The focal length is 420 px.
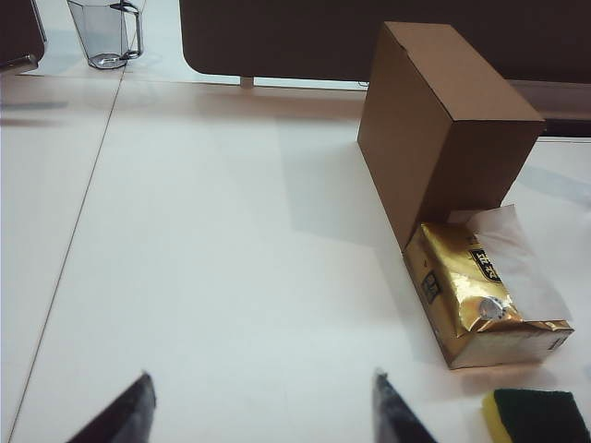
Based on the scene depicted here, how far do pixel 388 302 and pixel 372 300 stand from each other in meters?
0.017

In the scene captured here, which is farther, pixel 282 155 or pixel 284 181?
pixel 282 155

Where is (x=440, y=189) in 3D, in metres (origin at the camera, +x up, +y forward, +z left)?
(0.033, 0.419, -0.136)

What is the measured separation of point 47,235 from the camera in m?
0.441

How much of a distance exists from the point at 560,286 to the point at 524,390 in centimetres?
18.2

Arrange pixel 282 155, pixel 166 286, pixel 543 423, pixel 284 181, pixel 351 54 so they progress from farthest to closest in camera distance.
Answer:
pixel 351 54, pixel 282 155, pixel 284 181, pixel 166 286, pixel 543 423

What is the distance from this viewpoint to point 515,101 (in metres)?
0.400

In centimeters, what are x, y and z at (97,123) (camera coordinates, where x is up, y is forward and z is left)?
(14.2, 60.2, 29.4)

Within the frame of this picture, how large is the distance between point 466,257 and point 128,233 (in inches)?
13.82

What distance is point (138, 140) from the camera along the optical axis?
0.583 metres

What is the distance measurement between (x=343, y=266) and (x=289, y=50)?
400 millimetres

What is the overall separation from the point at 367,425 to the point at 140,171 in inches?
15.66

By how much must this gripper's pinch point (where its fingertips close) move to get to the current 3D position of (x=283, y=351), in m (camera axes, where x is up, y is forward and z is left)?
(-0.078, 0.283, 0.009)

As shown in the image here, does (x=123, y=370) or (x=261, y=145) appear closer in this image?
(x=123, y=370)

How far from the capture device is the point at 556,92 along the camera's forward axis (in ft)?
2.595

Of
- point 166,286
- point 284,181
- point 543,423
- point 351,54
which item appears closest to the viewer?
point 543,423

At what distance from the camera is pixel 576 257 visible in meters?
0.518

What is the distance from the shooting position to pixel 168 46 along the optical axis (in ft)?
2.688

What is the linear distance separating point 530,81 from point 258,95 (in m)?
0.505

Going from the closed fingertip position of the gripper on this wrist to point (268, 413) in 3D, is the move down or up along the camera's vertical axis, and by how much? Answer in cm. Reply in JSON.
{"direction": "down", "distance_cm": 11.5}

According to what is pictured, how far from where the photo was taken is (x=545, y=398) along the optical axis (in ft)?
1.117

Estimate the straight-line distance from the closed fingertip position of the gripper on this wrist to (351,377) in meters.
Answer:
0.294

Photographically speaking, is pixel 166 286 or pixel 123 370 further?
pixel 166 286

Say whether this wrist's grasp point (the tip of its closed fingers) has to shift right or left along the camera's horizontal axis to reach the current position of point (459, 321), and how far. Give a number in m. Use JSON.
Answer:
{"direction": "right", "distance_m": 0.144}

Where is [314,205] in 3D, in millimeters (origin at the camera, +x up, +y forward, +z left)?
(22, 530, -14)

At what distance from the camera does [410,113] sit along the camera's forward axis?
450mm

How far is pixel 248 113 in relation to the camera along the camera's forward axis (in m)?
0.672
